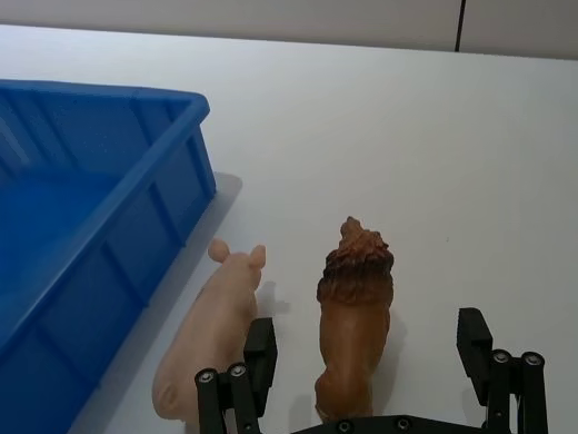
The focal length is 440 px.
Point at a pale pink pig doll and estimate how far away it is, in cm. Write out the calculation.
Location: (211, 336)
Opposite edges: (176, 419), (247, 254)
Size in pixels = sqrt((247 - 176)**2 + (419 - 254)**2) = 180 px
Real size ~ 7.9 cm
Distance = focal length * real size / size in pixels = 440 * 7.9 / 180 = 19.3 cm
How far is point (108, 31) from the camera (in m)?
0.542
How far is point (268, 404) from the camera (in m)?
0.207
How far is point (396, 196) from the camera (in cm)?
31.5
